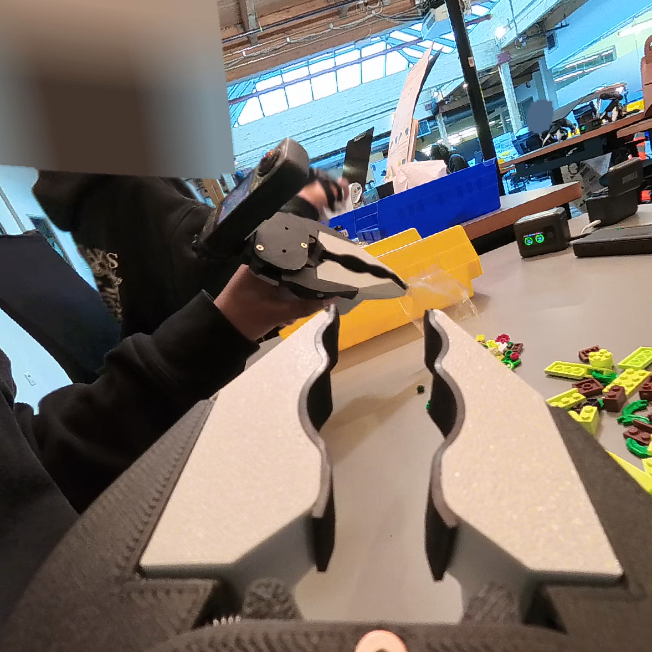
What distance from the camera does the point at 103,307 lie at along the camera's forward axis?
4.318ft

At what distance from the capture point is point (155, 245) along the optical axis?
2.845 feet

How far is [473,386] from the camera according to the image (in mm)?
95

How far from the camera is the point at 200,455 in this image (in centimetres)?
8.3

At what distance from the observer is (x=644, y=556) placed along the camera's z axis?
0.187ft

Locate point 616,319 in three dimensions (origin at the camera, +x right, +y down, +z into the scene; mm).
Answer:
(264, -4, 372)

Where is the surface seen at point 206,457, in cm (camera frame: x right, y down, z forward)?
(-2.1, 2.4, 8.2)

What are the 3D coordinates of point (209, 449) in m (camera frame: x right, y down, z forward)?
(-0.020, 0.023, 0.084)

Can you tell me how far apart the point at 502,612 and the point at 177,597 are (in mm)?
43

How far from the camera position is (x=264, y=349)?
0.795 m

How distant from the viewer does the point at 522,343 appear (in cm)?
39.1

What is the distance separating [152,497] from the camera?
0.076 m

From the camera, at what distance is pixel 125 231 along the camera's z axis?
2.881 feet
